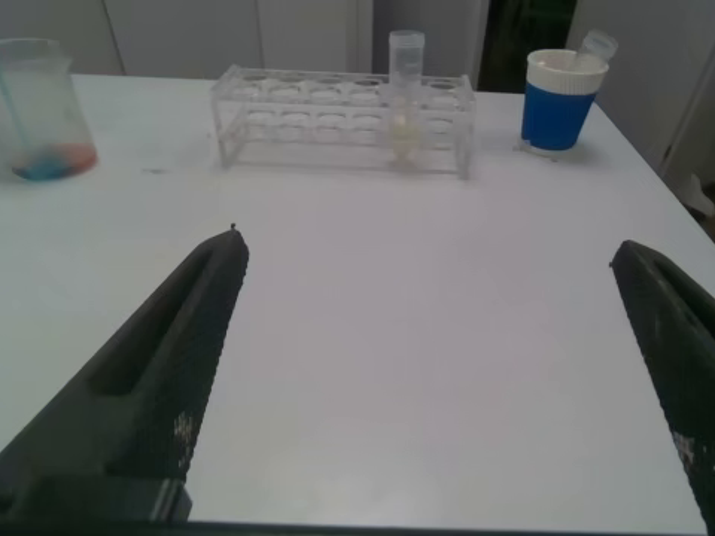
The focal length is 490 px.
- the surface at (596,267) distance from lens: 13.9 inches.
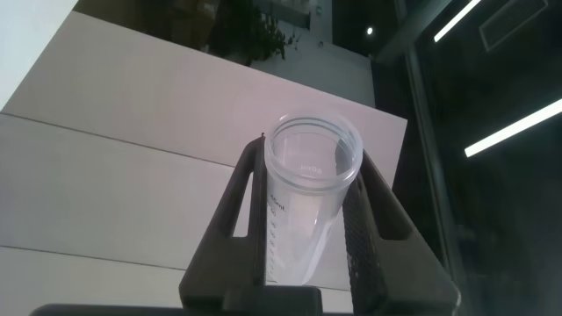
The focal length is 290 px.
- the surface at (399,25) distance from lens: 177.9 inches.
